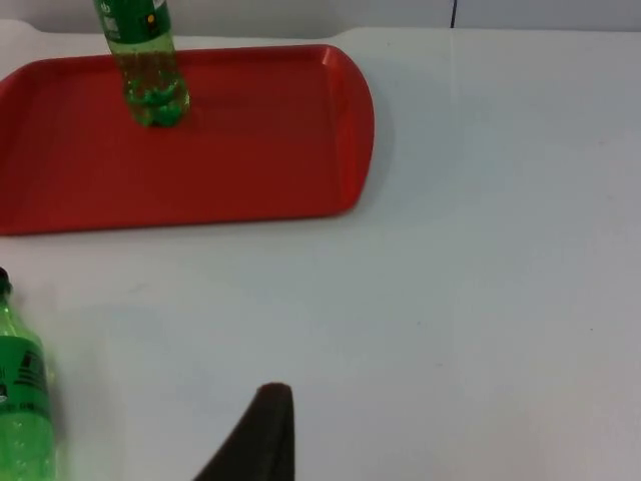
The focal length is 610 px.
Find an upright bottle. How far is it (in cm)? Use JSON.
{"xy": [141, 60], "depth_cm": 56.1}
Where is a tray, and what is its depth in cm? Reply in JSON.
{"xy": [250, 150], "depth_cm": 58.9}
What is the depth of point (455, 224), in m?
0.52
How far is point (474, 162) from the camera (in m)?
0.57
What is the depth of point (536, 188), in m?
0.55
